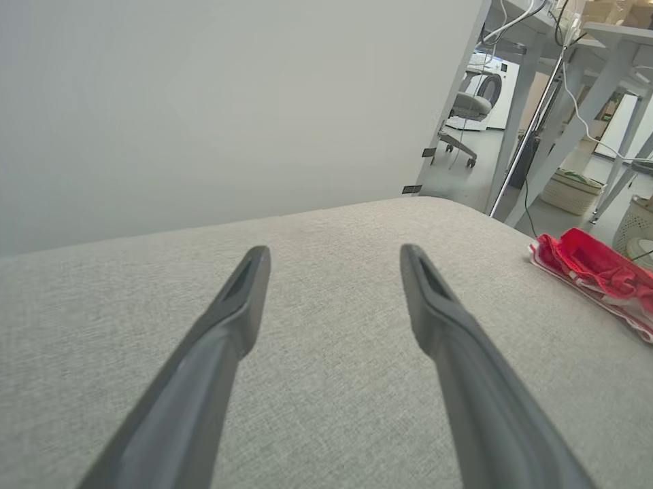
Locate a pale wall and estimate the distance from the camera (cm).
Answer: (160, 101), 42.4 cm
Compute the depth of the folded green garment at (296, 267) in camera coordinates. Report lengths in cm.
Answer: folded green garment not found
